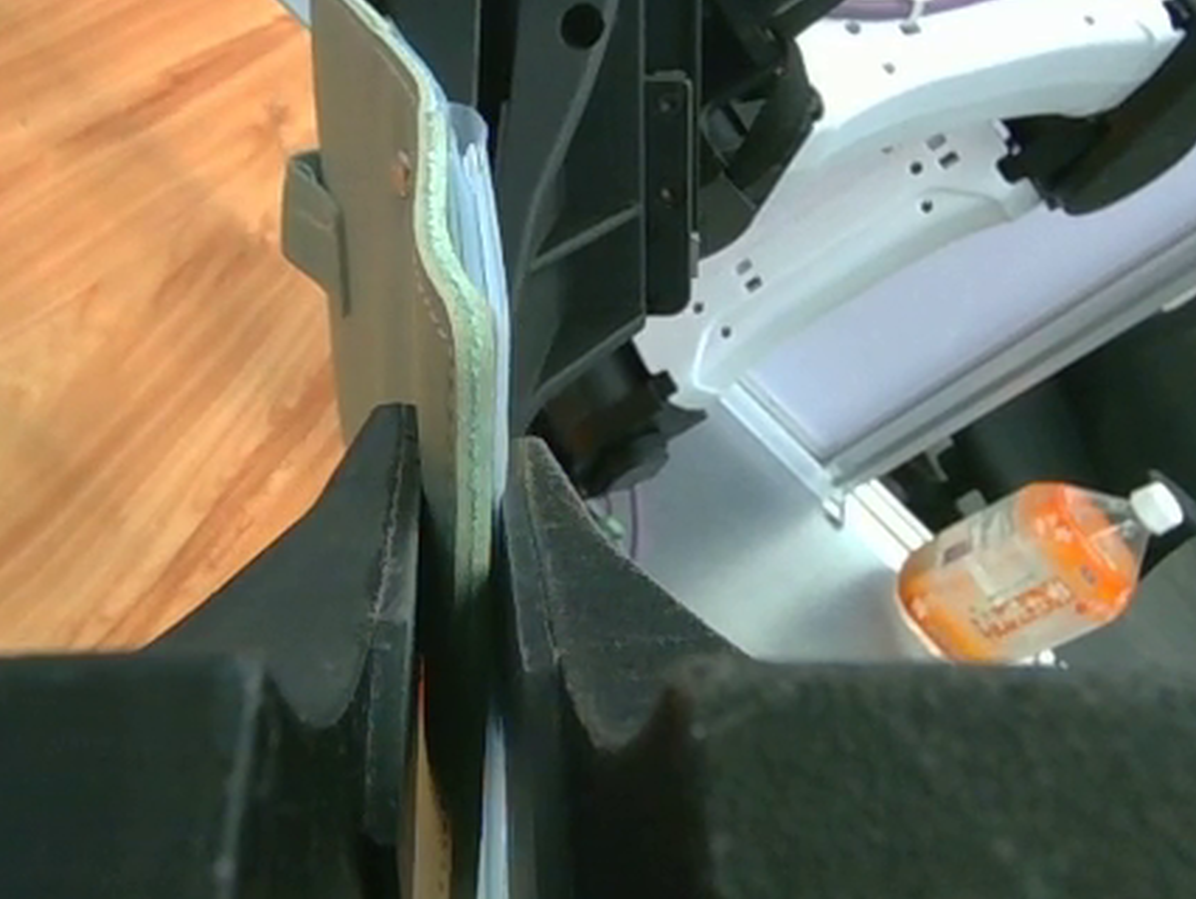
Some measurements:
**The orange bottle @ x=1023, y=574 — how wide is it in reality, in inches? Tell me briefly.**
The breadth of the orange bottle @ x=1023, y=574 is about 4.2 in.

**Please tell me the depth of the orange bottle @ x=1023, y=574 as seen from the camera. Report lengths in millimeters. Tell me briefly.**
From the viewpoint of this photo, the orange bottle @ x=1023, y=574 is 854 mm away.

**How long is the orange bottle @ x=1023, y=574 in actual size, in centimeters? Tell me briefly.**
The longest visible dimension of the orange bottle @ x=1023, y=574 is 20.4 cm.

